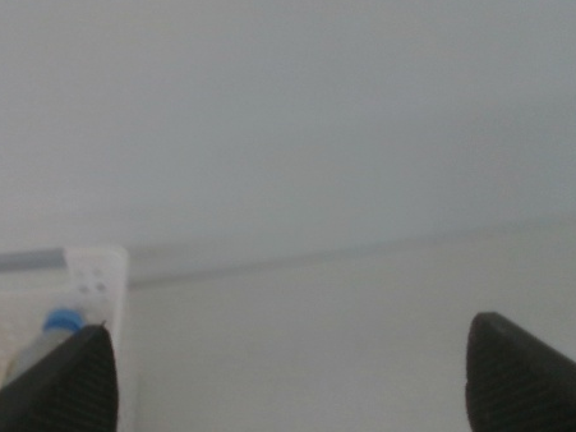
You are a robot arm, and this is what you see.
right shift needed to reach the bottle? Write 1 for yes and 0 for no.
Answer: 0
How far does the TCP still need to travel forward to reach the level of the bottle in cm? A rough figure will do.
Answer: Around 33 centimetres to go.
